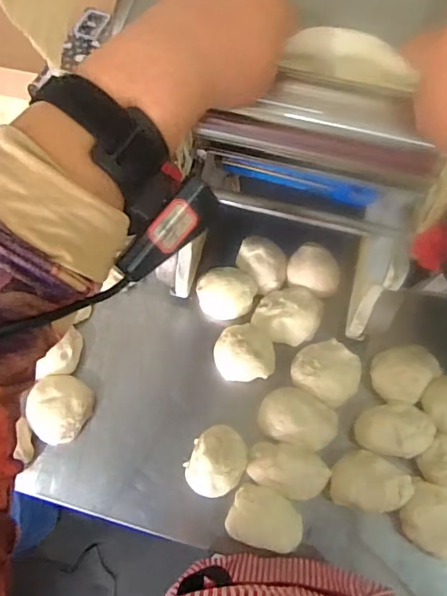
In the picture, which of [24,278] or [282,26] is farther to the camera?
[282,26]

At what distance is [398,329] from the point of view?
0.653 meters

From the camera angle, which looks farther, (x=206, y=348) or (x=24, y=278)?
(x=206, y=348)

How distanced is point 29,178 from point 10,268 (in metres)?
0.041

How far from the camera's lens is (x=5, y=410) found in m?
0.227

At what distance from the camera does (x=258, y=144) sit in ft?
1.311

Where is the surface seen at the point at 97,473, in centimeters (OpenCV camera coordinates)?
(-14.4, 20.1, 55.8)

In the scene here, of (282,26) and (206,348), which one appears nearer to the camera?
(282,26)

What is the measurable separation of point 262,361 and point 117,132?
1.290ft

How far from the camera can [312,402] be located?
1.876ft

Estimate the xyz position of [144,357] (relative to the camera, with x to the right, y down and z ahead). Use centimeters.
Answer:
(-10.0, 7.4, 62.0)

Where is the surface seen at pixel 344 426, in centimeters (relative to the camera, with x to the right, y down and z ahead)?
(14.5, 15.4, 59.5)

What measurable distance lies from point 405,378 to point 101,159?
46.6cm

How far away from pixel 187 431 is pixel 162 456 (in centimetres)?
4.1

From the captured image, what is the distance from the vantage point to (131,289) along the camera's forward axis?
64.5cm

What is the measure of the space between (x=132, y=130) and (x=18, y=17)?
132mm

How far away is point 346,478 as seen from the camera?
543mm

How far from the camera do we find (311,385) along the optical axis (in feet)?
1.901

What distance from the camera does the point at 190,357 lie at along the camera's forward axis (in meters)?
0.624

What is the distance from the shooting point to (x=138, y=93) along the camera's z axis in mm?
244

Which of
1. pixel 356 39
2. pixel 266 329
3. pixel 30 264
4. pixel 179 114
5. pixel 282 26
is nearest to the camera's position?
pixel 30 264

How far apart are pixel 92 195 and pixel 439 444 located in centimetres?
49.2

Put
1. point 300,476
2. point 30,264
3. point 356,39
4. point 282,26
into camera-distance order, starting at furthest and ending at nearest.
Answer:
point 300,476
point 356,39
point 282,26
point 30,264
